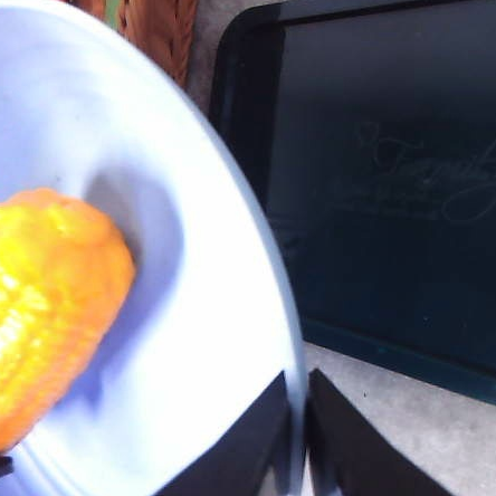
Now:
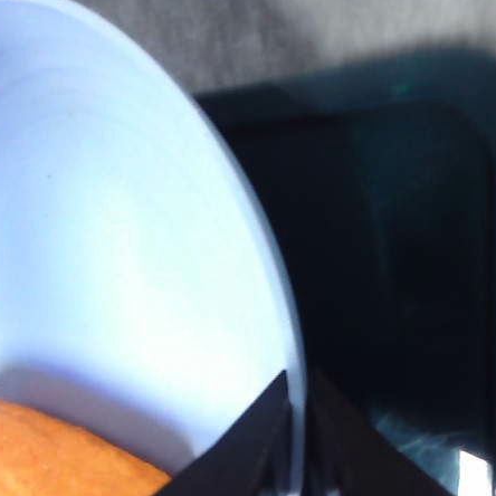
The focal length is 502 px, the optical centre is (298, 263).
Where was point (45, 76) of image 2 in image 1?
out of view
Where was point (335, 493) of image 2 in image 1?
on the gripper
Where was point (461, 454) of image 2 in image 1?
out of view
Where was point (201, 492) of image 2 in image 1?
on the gripper
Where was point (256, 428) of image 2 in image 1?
on the gripper
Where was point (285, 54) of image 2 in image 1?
out of view
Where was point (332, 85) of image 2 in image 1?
out of view
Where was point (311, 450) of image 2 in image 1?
on the gripper
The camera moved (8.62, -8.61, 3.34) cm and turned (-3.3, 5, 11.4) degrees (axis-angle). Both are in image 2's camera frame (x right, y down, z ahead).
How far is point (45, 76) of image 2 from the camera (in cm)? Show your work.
Match in image 1: out of view, so can't triangulate
Depth by eye ≈ 16.2 cm
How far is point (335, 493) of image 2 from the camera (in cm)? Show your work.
Match in image 1: it moves with the camera, so can't triangulate
Depth by eye ≈ 8.1 cm
